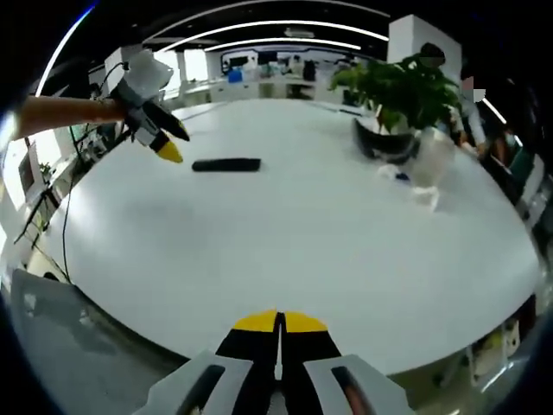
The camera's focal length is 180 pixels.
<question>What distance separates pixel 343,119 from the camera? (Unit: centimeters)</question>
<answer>61.5</answer>
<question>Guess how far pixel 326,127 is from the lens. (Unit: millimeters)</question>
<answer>532</answer>
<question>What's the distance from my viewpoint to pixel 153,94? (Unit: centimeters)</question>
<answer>16.9</answer>
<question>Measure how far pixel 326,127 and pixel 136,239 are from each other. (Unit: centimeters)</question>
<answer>60.2</answer>
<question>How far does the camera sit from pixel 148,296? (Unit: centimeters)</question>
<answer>17.7</answer>
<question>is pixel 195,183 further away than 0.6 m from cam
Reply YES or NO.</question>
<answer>NO</answer>
